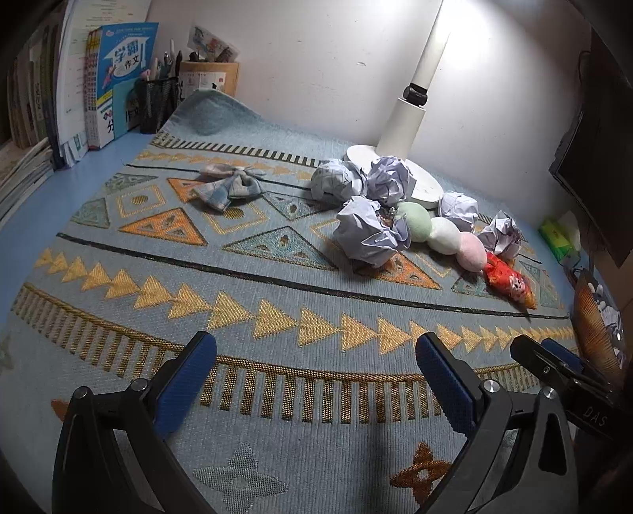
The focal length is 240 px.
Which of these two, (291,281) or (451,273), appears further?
(451,273)

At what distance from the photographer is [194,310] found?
0.130 metres

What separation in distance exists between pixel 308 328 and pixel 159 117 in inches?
15.35

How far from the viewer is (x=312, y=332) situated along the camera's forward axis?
0.139 m

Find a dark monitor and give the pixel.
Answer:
(593, 150)

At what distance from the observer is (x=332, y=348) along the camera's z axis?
0.444 ft

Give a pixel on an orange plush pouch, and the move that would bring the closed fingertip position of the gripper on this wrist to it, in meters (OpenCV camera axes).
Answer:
(508, 282), offset (0.207, -0.015, 0.067)

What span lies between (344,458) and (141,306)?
0.470ft

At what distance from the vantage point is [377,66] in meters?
0.277

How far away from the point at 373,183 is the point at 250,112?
0.230 meters

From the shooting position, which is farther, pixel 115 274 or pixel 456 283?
pixel 456 283

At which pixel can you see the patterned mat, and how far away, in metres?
[277, 277], 0.161 metres

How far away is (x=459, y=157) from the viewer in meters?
0.371

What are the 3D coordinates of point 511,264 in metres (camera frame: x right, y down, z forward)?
(0.284, 0.001, 0.264)

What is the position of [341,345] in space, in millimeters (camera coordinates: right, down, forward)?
(16, 49, 138)

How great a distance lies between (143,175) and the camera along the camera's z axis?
0.676 feet

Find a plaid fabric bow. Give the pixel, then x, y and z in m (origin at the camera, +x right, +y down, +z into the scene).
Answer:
[228,186], at (-0.074, -0.067, 0.194)

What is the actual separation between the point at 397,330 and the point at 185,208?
0.193 m

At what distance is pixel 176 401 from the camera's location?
0.065 metres

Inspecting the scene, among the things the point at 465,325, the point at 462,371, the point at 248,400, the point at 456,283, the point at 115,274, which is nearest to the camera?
the point at 462,371

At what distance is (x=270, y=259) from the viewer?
170 millimetres
